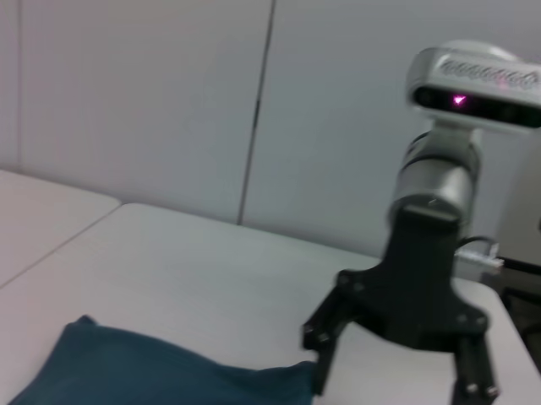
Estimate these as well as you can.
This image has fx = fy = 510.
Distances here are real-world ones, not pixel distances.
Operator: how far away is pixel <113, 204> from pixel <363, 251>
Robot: 41.3 cm
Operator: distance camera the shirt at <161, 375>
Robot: 46.3 cm
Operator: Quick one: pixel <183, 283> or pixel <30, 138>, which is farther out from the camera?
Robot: pixel <30, 138>
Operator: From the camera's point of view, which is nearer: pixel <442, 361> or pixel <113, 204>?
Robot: pixel <442, 361>
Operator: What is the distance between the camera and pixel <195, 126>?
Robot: 81.9 cm
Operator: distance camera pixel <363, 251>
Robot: 83.4 cm
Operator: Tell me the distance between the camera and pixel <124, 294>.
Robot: 59.1 cm
